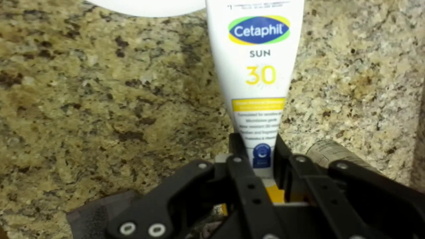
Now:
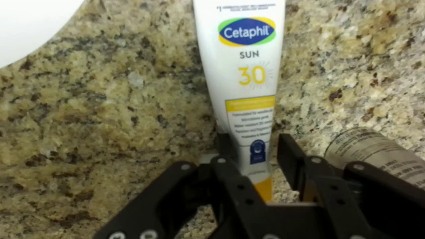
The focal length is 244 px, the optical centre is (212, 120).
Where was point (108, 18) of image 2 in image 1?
hidden
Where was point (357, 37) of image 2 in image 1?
[348, 84]
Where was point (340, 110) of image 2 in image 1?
[326, 124]
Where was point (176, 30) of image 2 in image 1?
hidden
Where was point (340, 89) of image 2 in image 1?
[330, 111]
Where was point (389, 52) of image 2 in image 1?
[362, 100]
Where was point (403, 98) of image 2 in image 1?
[361, 131]
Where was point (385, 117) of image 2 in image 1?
[349, 139]
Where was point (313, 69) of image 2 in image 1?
[320, 93]
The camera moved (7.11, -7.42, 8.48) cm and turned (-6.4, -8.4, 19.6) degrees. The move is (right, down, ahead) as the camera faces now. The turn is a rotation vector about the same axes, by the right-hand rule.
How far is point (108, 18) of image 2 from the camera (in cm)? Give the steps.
Same point in image 1: hidden, so can't triangulate
Depth by eye ≈ 14.6 cm
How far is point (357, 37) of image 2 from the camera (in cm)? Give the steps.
Same point in image 1: (348, 84)
Lens distortion: small
Without the rotation = (348, 84) rotated by (6.4, 8.4, -19.6) degrees = (376, -6)
Disparity in y = -6 - 37 = -43 px
Pixels from centre = -6 - 120 = -126 px
Depth = (focal length * move down - pixels from centre * move ahead) / disparity = (244 * (-7.42) - (-126) * 8.48) / (-43) = (-1810.48 - (-1068.48)) / (-43) = -742 / (-43) = 17.3 cm
